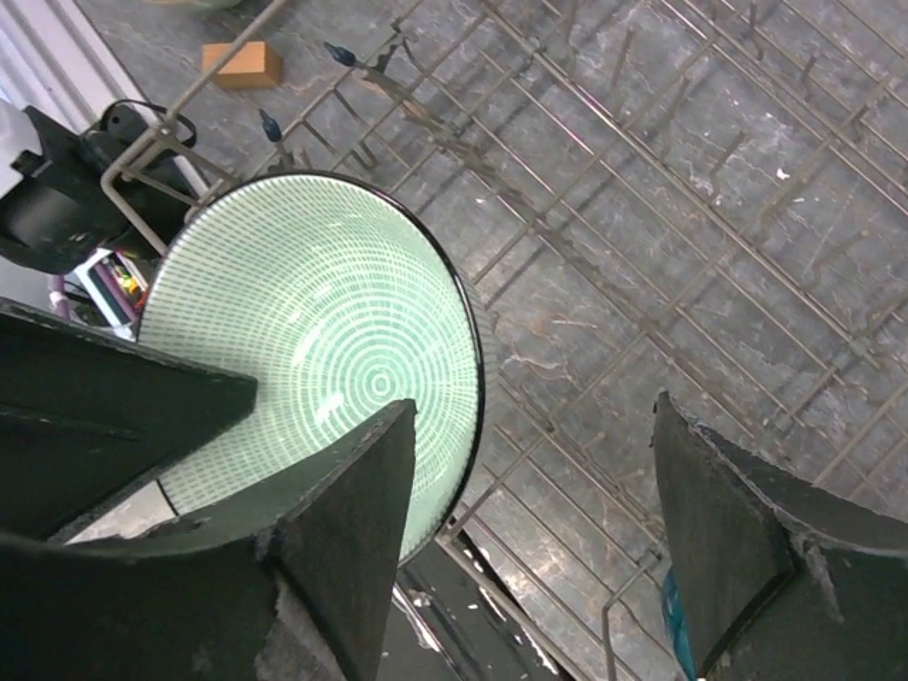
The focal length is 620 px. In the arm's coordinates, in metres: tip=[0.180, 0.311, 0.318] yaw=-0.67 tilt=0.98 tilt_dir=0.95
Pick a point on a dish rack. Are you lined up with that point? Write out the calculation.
Dish rack: at (783, 206)
Spot straight below the gripper: (566, 403)
Offset right in the image ≈ 0.162 m
Offset up in the image ≈ 0.146 m
Image right, in the arm's axes = (cos(yaw), sin(yaw)) = (cos(-0.67), sin(-0.67)) = (0.784, -0.621)
Image up, in the arm's axes = (-sin(yaw), cos(yaw)) = (0.621, 0.784)
Move = offset right · image right + offset up · image up = 0.162 · (0.784, -0.621) + 0.146 · (0.621, 0.784) = (0.218, 0.014) m
Target = tip + move = (0.180, 0.311) + (0.218, 0.014) = (0.398, 0.325) m
Distance to move = √(0.218² + 0.014²) = 0.218 m
Lined up (within 0.02 m)? 0.218 ≥ 0.02, so no
